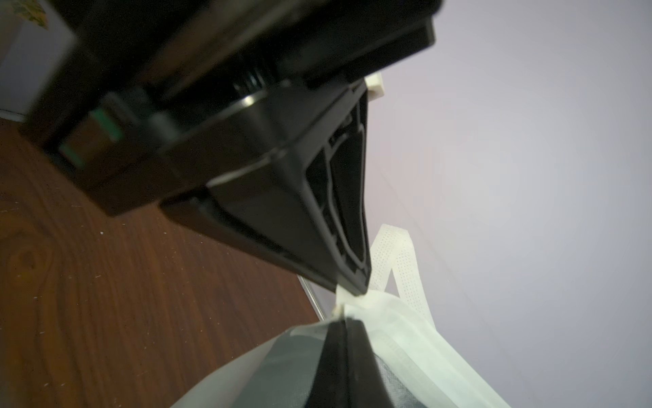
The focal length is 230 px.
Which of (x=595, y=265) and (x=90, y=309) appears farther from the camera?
(x=595, y=265)

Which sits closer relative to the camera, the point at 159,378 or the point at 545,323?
the point at 159,378

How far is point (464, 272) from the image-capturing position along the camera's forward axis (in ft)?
1.421

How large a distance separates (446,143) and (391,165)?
4.47 inches

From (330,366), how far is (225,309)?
0.383 meters

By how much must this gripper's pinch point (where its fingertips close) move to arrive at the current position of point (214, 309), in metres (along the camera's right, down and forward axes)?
(-0.195, 0.106, 0.273)

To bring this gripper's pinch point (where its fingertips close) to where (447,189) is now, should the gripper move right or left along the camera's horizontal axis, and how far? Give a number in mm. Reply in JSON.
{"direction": "right", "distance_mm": 225}

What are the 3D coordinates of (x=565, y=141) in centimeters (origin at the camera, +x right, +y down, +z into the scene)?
(39.2, -9.9, 38.4)

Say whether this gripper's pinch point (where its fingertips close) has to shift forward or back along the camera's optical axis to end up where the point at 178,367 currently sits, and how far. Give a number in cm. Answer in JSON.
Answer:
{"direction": "forward", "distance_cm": 18.8}

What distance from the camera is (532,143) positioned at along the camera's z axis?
1.323ft

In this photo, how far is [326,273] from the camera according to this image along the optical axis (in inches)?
3.72

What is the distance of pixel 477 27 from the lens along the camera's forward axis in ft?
1.482

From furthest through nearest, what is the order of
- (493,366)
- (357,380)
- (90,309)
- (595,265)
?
1. (493,366)
2. (595,265)
3. (90,309)
4. (357,380)

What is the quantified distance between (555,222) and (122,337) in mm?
636

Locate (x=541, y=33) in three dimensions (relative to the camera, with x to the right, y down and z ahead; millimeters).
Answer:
(371, -285, 405)

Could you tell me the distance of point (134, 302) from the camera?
11.41 inches

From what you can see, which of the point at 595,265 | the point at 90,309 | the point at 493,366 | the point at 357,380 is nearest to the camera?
the point at 357,380

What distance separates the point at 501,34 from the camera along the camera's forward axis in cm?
43.3

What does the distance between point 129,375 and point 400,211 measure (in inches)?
18.47

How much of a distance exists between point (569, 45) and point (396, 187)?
0.361 meters

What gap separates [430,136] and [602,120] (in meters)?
0.257

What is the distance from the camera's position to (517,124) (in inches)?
16.36

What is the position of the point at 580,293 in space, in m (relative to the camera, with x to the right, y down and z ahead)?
(0.394, 0.131, 0.361)

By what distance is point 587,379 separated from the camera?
349 millimetres

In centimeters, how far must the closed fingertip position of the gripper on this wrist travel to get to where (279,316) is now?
42.0

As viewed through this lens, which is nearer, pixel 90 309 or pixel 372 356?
pixel 372 356

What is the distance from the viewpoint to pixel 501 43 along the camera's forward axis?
432 mm
